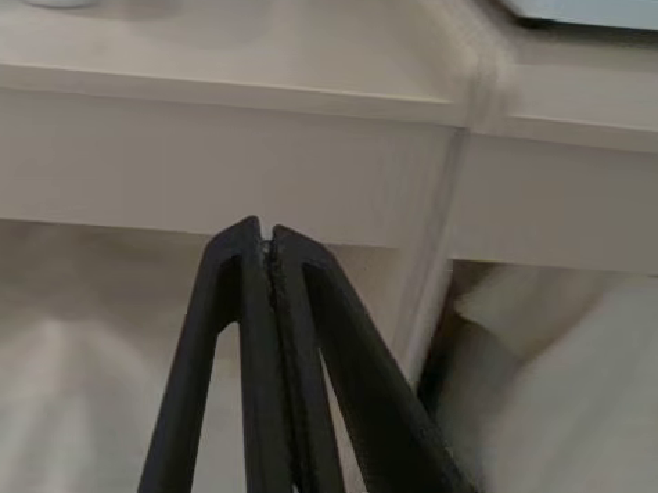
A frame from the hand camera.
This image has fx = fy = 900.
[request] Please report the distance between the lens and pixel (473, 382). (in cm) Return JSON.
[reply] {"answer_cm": 90.3}
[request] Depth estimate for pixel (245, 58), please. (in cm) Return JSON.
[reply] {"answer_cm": 55.2}
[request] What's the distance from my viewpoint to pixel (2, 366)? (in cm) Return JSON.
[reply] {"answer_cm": 72.9}
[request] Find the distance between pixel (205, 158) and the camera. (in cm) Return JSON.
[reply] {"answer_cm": 54.1}
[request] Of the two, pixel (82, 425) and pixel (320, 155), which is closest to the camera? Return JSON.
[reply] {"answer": "pixel (320, 155)"}
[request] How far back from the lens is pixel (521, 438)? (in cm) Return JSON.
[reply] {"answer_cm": 83.1}
